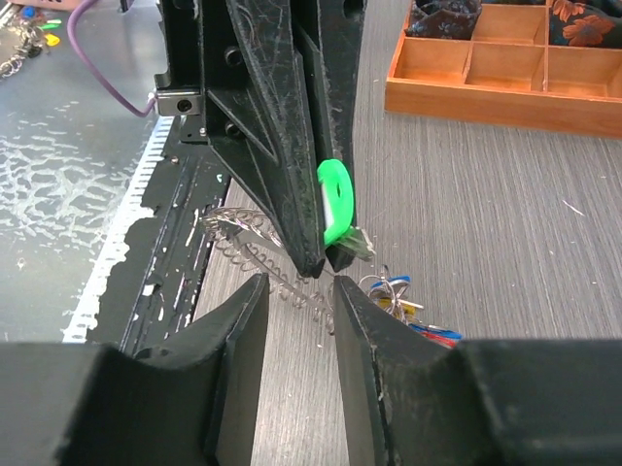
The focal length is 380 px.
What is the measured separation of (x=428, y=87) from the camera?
44.0cm

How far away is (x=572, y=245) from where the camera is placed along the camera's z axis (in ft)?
1.203

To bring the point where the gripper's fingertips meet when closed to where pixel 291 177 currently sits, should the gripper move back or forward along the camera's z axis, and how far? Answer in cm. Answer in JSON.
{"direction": "back", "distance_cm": 3.4}

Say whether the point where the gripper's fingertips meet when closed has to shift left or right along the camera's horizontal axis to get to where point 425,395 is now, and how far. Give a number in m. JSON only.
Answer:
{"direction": "right", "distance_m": 0.016}

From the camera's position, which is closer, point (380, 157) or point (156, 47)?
point (380, 157)

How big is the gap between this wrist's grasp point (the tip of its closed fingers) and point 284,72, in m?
0.076

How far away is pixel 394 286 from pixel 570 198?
0.211 m

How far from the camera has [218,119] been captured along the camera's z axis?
6.12 inches

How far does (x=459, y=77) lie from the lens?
496mm

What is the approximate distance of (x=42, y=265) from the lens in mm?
431

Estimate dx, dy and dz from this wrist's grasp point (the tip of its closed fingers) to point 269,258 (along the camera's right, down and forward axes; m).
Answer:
(-0.035, 0.004, 0.250)

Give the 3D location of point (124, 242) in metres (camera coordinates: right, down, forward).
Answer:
(-0.206, 0.006, 0.432)

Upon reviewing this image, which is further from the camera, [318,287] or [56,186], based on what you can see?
[56,186]

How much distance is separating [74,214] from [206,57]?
415 millimetres

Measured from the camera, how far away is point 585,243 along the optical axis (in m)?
0.366

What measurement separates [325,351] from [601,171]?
0.352m

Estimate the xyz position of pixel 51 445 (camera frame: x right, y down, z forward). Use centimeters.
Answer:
(-2.0, 1.6, 2.9)

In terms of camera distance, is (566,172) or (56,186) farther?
(56,186)

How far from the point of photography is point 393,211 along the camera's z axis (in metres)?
0.412

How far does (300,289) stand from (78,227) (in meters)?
0.284

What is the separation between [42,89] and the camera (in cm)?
60.8

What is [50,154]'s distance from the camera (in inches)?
20.71

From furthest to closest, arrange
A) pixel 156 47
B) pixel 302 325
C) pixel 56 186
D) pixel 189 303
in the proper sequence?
pixel 156 47 > pixel 56 186 > pixel 189 303 > pixel 302 325

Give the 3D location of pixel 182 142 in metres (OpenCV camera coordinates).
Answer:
(-0.163, -0.126, 0.502)

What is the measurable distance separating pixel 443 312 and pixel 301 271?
0.868 feet

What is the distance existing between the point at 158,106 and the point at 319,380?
0.859 feet

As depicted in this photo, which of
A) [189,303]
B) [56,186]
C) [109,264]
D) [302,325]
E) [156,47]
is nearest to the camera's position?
[302,325]
